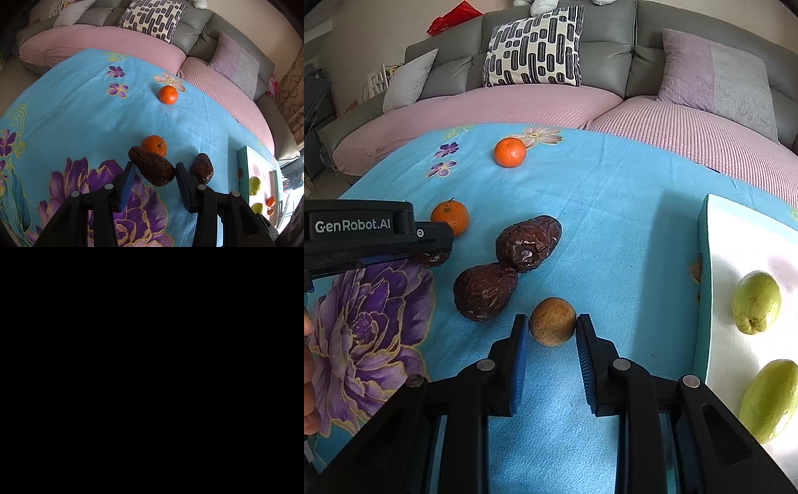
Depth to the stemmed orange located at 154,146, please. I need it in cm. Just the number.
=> 13.9
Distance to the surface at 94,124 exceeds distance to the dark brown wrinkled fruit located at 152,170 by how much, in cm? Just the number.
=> 4.0
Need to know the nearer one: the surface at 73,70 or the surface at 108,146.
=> surface at 108,146
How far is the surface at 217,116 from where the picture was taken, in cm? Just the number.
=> 26.4
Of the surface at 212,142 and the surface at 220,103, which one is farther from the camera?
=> surface at 220,103
